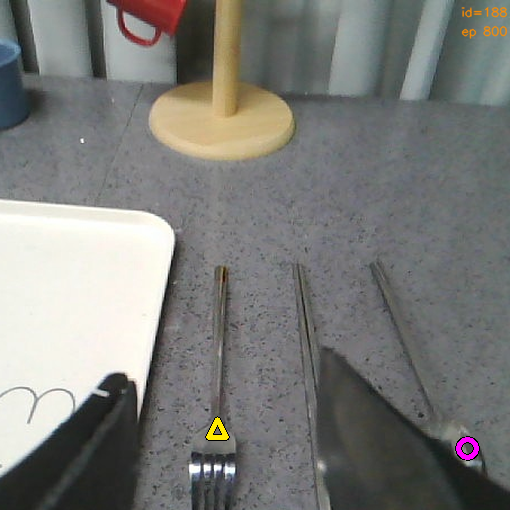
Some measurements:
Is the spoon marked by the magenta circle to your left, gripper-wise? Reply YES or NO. NO
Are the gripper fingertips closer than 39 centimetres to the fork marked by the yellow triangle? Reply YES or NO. YES
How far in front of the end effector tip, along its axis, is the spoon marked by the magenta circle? 15.9 centimetres
